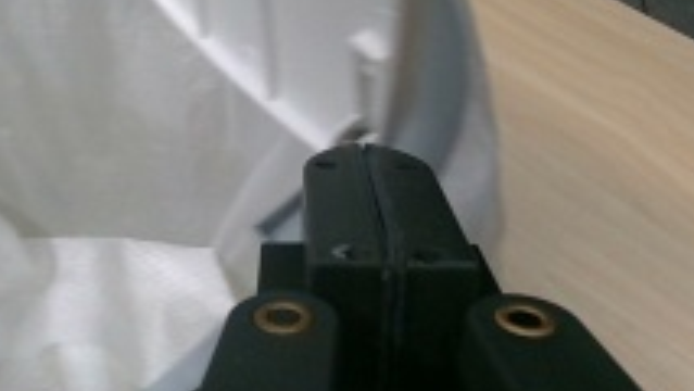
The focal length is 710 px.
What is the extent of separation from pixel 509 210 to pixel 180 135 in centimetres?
21.2

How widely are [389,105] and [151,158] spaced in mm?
166

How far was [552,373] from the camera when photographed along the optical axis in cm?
6.5

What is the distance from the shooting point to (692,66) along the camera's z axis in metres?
0.428

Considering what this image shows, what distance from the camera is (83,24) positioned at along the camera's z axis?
0.231 meters

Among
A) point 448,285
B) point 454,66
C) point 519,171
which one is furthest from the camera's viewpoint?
point 519,171

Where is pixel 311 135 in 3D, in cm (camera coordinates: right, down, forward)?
(-0.9, -1.5, 17.0)

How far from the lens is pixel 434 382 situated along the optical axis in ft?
0.265

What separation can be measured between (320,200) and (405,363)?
23 millimetres

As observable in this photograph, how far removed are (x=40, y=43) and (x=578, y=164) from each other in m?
0.295

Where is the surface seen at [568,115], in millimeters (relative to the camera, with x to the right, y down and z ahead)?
(128, -47, 422)

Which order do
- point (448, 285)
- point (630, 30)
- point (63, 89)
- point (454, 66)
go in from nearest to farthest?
point (448, 285) → point (454, 66) → point (63, 89) → point (630, 30)

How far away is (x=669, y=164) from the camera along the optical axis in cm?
40.2

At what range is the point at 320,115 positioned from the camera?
0.163m

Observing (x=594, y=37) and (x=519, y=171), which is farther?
(x=594, y=37)

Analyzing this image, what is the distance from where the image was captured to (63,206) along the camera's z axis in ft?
0.840

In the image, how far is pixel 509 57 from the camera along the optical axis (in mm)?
444

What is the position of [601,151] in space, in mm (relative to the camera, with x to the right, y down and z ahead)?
(142, -25, 411)

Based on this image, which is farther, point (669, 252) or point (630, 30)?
point (630, 30)

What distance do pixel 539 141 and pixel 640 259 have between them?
0.275 feet

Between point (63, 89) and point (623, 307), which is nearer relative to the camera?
point (63, 89)

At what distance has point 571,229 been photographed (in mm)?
392

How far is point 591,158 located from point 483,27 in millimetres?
111
